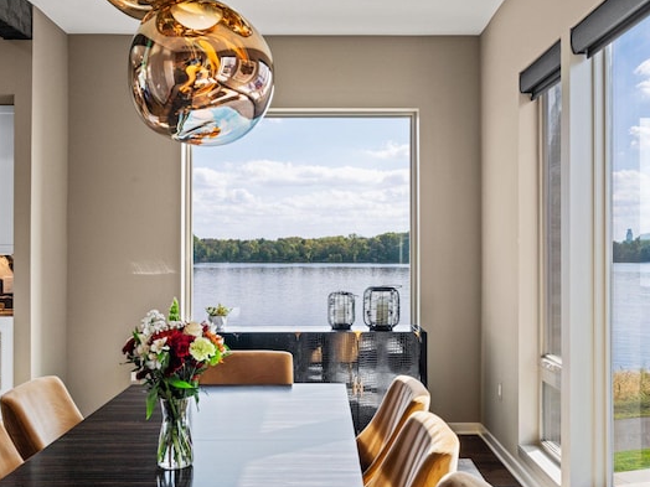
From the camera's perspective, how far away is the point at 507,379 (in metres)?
4.32

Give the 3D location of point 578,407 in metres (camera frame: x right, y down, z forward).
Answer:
(1.13, 0.73, 3.18)

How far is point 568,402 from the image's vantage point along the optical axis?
3.18 meters

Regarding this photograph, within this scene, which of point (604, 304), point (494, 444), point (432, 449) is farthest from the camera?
point (494, 444)

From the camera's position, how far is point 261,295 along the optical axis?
17.2ft

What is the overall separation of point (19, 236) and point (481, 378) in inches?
126

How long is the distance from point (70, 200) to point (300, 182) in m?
1.64

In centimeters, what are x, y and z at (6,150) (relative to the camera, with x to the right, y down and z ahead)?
(-204, -60, 463)

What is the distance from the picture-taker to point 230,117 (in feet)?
6.35

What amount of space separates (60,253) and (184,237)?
2.76 feet

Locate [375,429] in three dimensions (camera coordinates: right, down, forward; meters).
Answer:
(0.21, 0.76, 2.93)

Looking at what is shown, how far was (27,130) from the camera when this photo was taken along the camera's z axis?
176 inches

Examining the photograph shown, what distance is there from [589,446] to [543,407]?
0.78 meters

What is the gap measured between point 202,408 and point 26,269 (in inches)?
84.1

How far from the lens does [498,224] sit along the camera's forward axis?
15.0 ft

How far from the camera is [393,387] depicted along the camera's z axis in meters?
2.91

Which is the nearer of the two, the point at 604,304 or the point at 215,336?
the point at 215,336

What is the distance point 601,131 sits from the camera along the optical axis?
3.23 m

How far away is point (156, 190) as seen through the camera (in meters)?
5.07

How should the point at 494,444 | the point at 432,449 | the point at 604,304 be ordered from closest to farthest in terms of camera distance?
the point at 432,449 → the point at 604,304 → the point at 494,444

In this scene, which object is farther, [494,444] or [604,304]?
[494,444]

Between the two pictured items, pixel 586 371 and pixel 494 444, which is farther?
pixel 494 444

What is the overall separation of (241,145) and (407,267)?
151 centimetres
